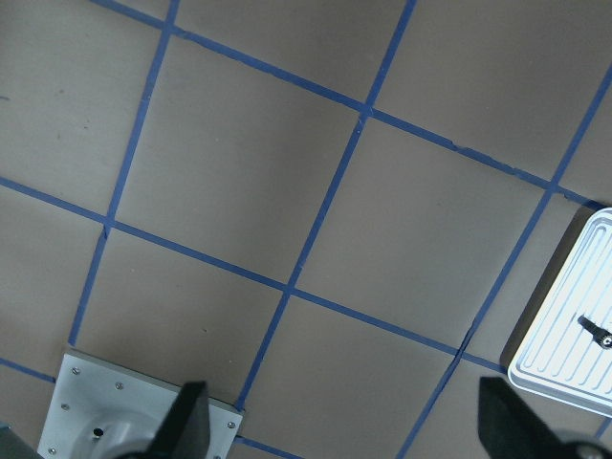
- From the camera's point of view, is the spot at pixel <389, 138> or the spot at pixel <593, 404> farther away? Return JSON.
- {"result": "spot at pixel <593, 404>"}
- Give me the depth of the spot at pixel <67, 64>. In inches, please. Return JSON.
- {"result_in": 19.7}
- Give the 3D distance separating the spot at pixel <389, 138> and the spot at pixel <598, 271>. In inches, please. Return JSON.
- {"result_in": 12.2}
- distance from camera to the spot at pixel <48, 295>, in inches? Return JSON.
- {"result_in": 22.7}
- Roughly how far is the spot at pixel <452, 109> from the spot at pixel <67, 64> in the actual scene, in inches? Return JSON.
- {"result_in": 17.4}
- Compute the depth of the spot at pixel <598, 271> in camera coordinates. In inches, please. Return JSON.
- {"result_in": 21.5}
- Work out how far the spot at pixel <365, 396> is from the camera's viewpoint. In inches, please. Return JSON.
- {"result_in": 23.7}
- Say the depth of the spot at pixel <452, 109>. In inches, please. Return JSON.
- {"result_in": 19.8}
